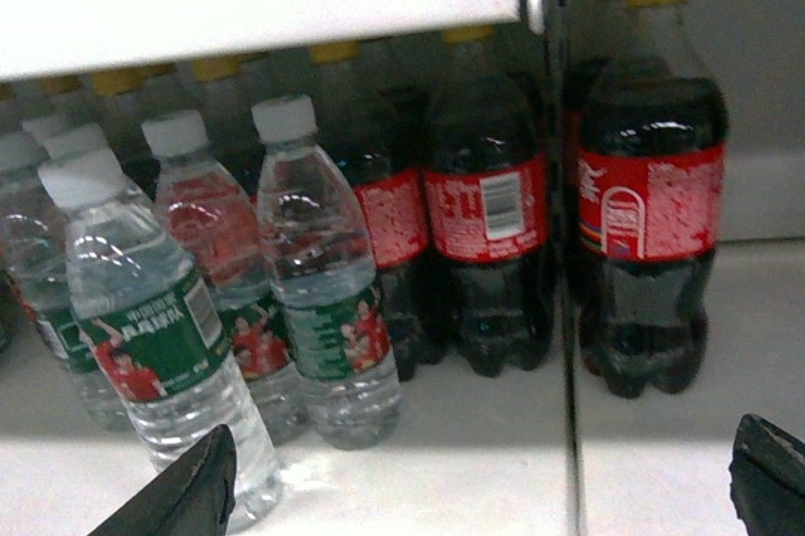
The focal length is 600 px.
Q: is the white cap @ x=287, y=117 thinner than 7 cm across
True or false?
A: True
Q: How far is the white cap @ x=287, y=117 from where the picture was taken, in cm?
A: Approximately 30.9 cm
